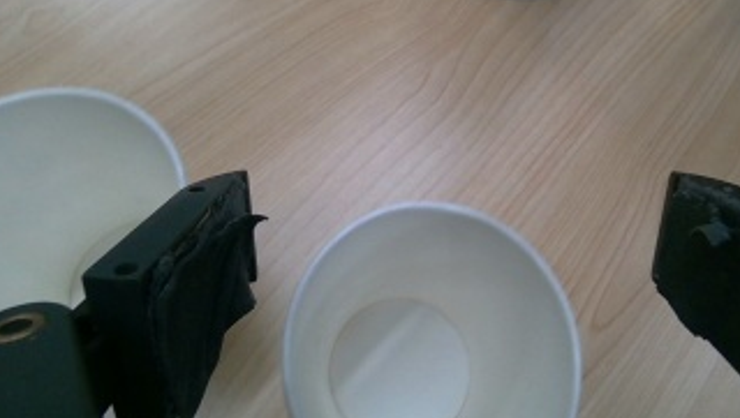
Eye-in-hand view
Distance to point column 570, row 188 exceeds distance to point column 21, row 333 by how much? 157 mm
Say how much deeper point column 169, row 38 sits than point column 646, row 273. 34 mm
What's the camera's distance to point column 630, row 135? 235 mm
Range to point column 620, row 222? 218 mm
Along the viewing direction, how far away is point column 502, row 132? 232 mm
